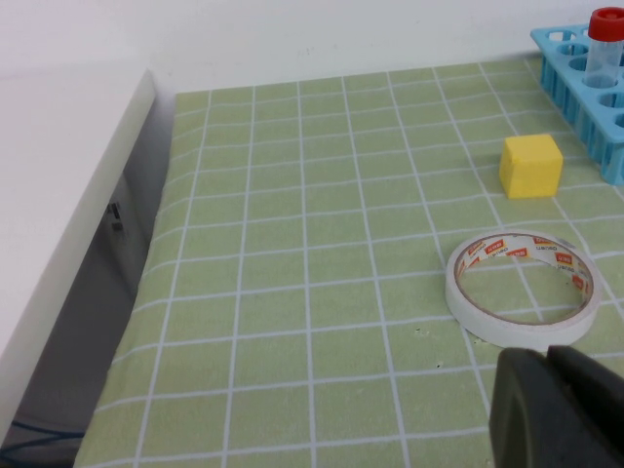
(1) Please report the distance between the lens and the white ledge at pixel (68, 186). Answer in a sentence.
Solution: The estimated depth of the white ledge at pixel (68, 186) from the camera is 0.502 m.
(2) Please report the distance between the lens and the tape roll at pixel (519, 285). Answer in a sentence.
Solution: The estimated depth of the tape roll at pixel (519, 285) from the camera is 0.417 m.
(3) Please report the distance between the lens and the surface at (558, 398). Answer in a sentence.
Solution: The estimated depth of the surface at (558, 398) from the camera is 0.092 m.
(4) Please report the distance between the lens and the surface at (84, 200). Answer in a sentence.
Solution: The estimated depth of the surface at (84, 200) from the camera is 0.492 m.
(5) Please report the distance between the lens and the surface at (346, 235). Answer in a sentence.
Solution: The estimated depth of the surface at (346, 235) from the camera is 0.480 m.
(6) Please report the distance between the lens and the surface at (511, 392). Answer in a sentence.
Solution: The estimated depth of the surface at (511, 392) from the camera is 0.102 m.
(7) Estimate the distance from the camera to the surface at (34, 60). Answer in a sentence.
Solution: The photo places the surface at (34, 60) at a depth of 0.703 m.
